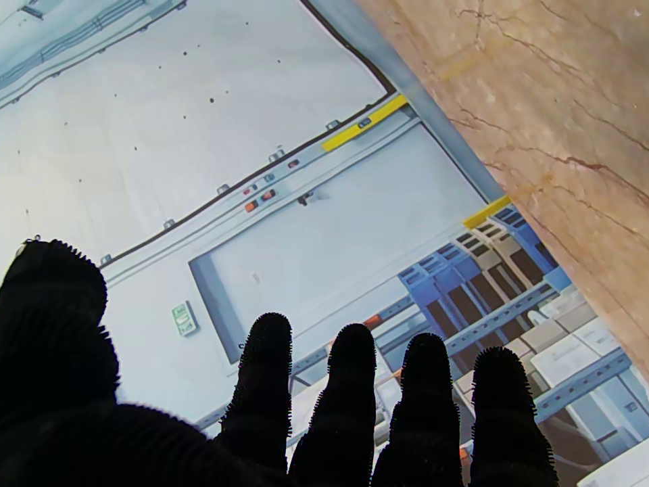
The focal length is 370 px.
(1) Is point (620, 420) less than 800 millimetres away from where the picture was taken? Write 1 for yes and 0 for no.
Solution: 1
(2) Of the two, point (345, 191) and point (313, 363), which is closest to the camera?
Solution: point (313, 363)
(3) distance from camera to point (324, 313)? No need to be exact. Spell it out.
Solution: four hundred sixty-one millimetres
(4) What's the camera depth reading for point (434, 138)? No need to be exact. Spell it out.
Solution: five hundred eighteen millimetres
